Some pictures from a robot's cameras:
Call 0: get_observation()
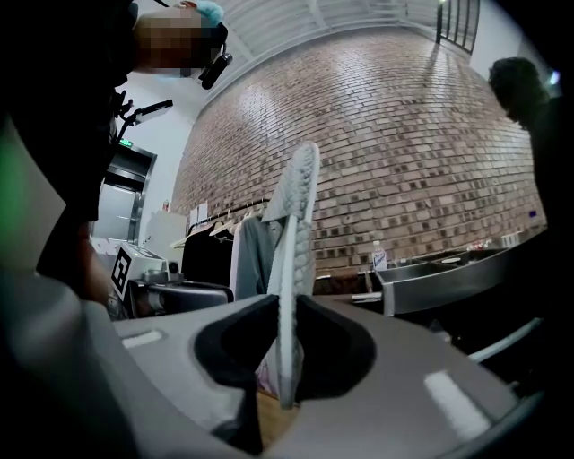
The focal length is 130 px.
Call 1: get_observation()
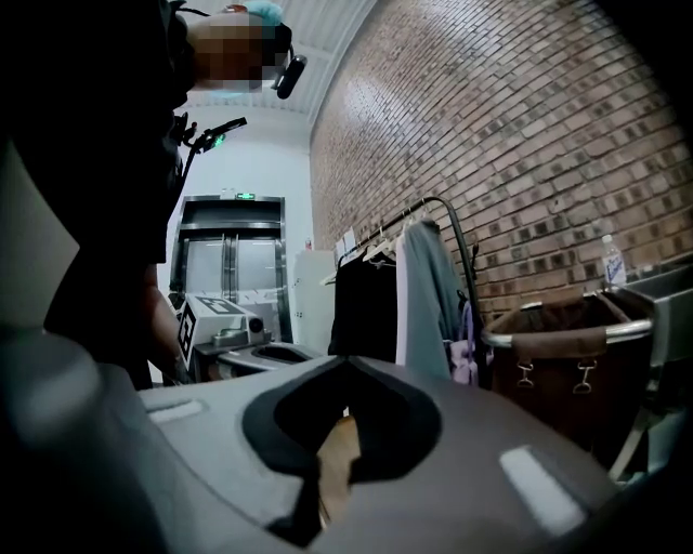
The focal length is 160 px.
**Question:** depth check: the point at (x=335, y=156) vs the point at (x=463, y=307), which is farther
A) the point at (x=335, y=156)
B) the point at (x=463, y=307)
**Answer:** A)

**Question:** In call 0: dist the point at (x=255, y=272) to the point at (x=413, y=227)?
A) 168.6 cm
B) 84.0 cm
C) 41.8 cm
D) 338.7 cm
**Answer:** B)

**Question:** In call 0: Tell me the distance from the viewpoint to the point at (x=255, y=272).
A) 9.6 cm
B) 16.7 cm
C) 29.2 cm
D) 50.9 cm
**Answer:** D)

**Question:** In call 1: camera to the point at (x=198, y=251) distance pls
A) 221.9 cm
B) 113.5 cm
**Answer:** A)

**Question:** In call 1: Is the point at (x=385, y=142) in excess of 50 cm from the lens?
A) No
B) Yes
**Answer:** B)

